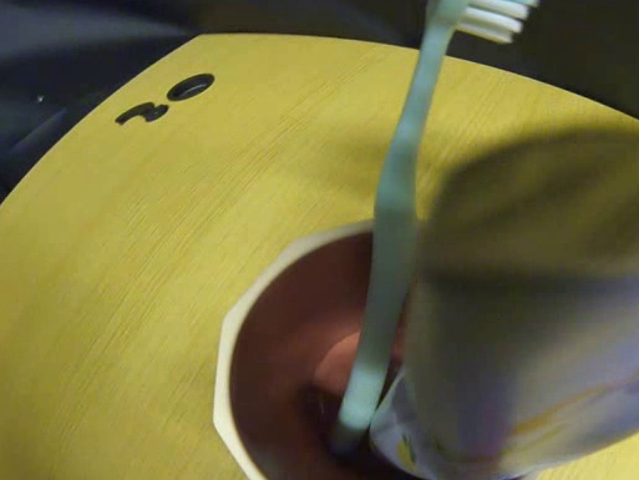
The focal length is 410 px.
Depth to pixel (x=187, y=281), please.
Answer: ~250mm
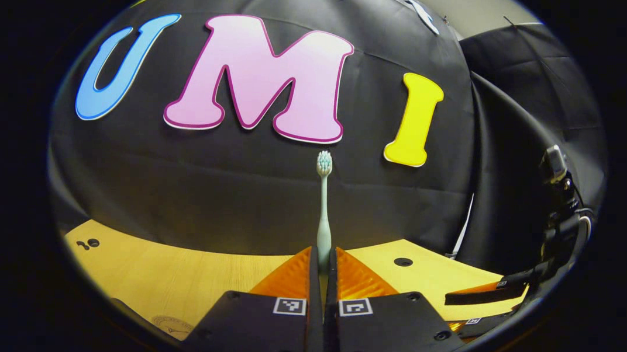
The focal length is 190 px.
Depth to pixel (x=379, y=129), please.
Answer: ~419mm
